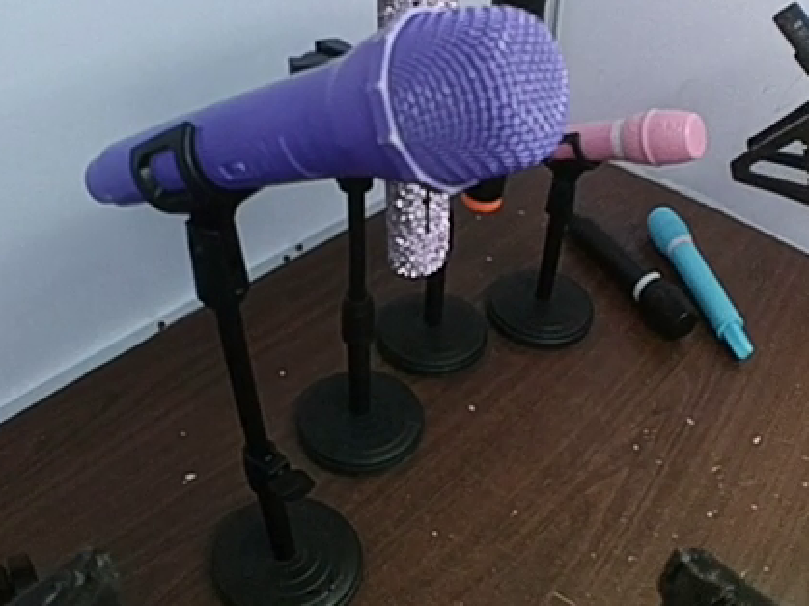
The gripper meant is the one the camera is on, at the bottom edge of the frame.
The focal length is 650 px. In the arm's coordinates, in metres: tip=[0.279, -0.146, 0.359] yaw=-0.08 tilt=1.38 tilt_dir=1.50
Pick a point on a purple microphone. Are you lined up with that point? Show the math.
Purple microphone: pixel (448, 103)
Where the gripper would land if lowered vertically: below the image
Offset right in the image ~ 0.013 m
Offset up in the image ~ 0.092 m
Image right, in the arm's axes = (cos(yaw), sin(yaw)) = (cos(-0.08), sin(-0.08)) = (0.997, -0.080)
Image up, in the arm's axes = (-sin(yaw), cos(yaw)) = (0.080, 0.997)
Move = offset right * image right + offset up * image up = 0.013 * (0.997, -0.080) + 0.092 * (0.080, 0.997) = (0.020, 0.091) m
Target = tip + move = (0.279, -0.146) + (0.020, 0.091) = (0.299, -0.055) m
Distance to move = sqrt(0.020**2 + 0.091**2) = 0.093 m
Lined up (within 0.02 m)? 0.093 >= 0.02, so no
